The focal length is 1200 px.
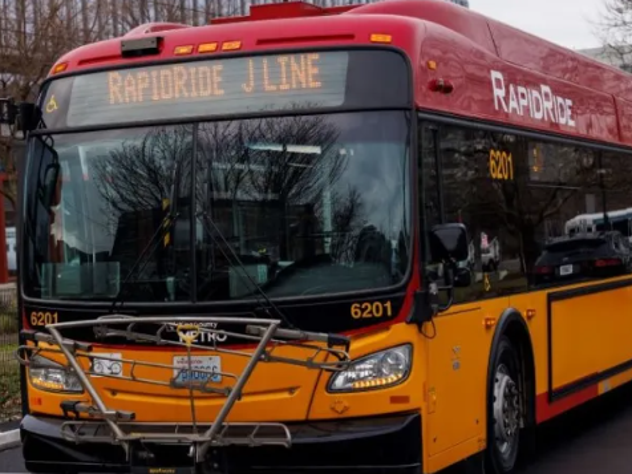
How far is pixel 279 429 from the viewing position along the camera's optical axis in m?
6.90

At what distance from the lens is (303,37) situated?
7.46m

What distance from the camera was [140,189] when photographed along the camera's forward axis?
7.46 m

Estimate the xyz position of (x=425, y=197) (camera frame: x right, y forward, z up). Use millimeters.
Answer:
(667, 7327, 243)

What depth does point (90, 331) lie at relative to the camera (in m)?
7.40

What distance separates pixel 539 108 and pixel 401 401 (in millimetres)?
3677

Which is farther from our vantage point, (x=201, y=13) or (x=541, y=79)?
(x=201, y=13)

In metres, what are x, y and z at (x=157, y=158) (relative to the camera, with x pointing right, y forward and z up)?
(-0.98, 7.44, 0.48)

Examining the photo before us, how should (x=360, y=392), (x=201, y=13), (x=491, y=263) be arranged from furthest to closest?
(x=201, y=13)
(x=491, y=263)
(x=360, y=392)

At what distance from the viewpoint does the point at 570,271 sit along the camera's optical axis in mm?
10142

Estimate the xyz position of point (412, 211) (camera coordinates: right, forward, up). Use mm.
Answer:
(569, 7114, 149)

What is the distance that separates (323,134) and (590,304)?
170 inches

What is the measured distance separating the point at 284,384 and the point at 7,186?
999 inches

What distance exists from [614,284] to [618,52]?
841 inches

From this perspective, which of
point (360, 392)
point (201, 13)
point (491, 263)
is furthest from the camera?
point (201, 13)

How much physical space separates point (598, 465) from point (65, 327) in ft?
14.6

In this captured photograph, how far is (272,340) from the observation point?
6761 mm

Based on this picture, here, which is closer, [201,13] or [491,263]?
[491,263]

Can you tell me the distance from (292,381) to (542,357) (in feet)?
9.88

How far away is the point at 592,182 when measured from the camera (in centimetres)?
1088

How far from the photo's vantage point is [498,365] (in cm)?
864

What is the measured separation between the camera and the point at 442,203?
7.62 meters

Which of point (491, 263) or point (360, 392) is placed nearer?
point (360, 392)
